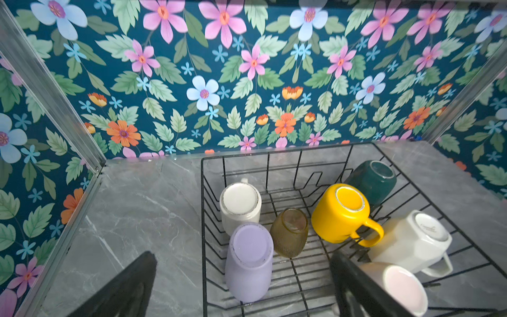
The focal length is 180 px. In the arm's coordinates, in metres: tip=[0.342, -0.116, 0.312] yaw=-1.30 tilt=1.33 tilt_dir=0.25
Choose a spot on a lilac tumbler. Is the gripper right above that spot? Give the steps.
Lilac tumbler: pixel (248, 263)
Spot straight below the gripper: below the image
Gap right in the image ~ 0.012 m
Gap up in the image ~ 0.051 m
Image right, in the arm's axes = (cos(yaw), sin(yaw)) = (cos(-1.30), sin(-1.30)) = (0.267, -0.964)
Image up, in the arm's axes = (-sin(yaw), cos(yaw)) = (0.964, 0.267)
Move = gap right * image right + gap up * image up = 0.012 * (0.267, -0.964) + 0.051 * (0.964, 0.267) = (0.052, 0.002) m
Goal = tip + move = (0.342, -0.116) + (0.052, 0.002) = (0.394, -0.114) m
Distance to move = sqrt(0.052**2 + 0.002**2) = 0.052 m
Lined up (within 0.02 m)? 0.052 >= 0.02, so no
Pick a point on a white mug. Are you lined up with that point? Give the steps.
White mug: pixel (405, 246)
Spot straight below the gripper: below the image
Gap right in the image ~ 0.274 m
Gap up in the image ~ 0.090 m
Image right, in the arm's axes = (cos(yaw), sin(yaw)) = (cos(-1.30), sin(-1.30)) = (0.267, -0.964)
Image up, in the arm's axes = (-sin(yaw), cos(yaw)) = (0.964, 0.267)
Move = gap right * image right + gap up * image up = 0.274 * (0.267, -0.964) + 0.090 * (0.964, 0.267) = (0.160, -0.240) m
Goal = tip + move = (0.342, -0.116) + (0.160, -0.240) = (0.502, -0.356) m
Distance to move = sqrt(0.160**2 + (-0.240)**2) = 0.288 m
Lined up (within 0.02 m)? 0.288 >= 0.02, so no
